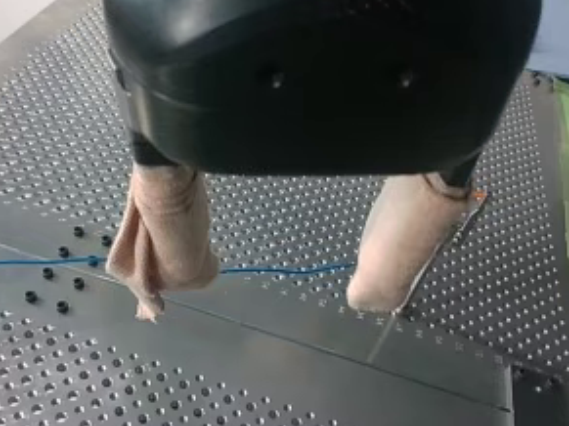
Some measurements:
Query: Is the camera more than 0.62m away from the spot at pixel x=34, y=417? True or false?
Result: False
Query: Length of the straight line joining the spot at pixel x=268, y=245 and the spot at pixel x=268, y=421? Tell me briefly.
Result: approx 0.203m
Query: Judge whether the spot at pixel x=294, y=231 lies more than 2m away from the camera. True or false?
Result: False
Query: nearer the camera? the spot at pixel x=268, y=421 or the spot at pixel x=268, y=245
Answer in a sentence.
Result: It's the spot at pixel x=268, y=421.
Query: What's the distance from my viewpoint to the spot at pixel x=347, y=419? Answer in a sentence.
Result: It's 0.507m away.
